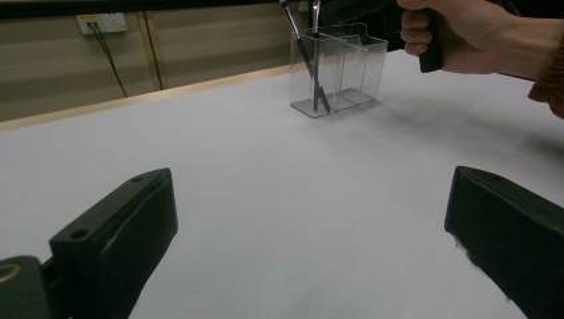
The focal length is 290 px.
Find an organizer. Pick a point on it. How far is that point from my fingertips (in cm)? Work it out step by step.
Where the fingertips would meet: at (307, 179), depth ~ 11.4 cm
Organizer: at (345, 53), depth ~ 35.5 cm
Ahead = object depth - fingertip depth = 35.5 - 11.4 = 24.1 cm
Right of the fingertips ~ 6.7 cm
Down from the fingertips ~ -13.8 cm
Distance = sqrt(ahead**2 + right**2 + down**2) = sqrt(24.1**2 + 6.7**2 + (-13.8)**2) = 28.6 cm
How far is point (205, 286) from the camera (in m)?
0.186
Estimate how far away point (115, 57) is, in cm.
129.6
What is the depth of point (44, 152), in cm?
31.0
